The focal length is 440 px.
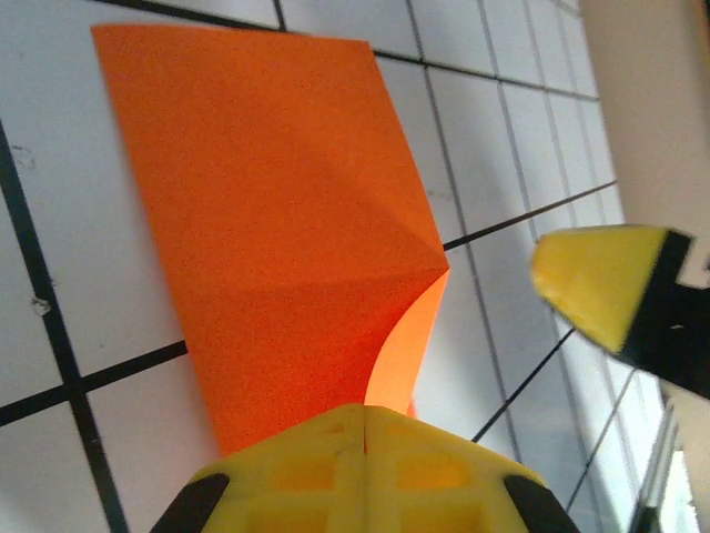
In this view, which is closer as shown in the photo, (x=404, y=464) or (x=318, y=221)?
(x=404, y=464)

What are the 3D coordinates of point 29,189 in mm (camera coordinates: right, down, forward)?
(-76, -19, 103)

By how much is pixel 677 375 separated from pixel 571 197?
0.841ft

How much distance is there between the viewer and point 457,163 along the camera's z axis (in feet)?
0.830

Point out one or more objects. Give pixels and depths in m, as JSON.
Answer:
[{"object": "paper", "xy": [267, 212], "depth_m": 0.138}]

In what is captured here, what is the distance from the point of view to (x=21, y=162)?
102 mm

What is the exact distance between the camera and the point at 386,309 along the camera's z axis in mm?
146

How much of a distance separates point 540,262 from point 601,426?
0.278 m

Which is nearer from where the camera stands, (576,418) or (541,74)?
(576,418)

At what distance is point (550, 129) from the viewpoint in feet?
1.254

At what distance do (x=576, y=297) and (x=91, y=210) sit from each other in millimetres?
178

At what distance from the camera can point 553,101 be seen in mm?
398

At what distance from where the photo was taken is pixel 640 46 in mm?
530

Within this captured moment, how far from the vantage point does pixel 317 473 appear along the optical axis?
0.236 feet

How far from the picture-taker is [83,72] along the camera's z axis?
115 mm

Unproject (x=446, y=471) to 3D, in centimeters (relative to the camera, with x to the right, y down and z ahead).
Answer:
(1.5, 3.3, 7.1)

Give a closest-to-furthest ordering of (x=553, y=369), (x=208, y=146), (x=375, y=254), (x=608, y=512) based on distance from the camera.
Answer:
(x=208, y=146) < (x=375, y=254) < (x=553, y=369) < (x=608, y=512)

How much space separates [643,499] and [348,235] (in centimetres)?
47.9
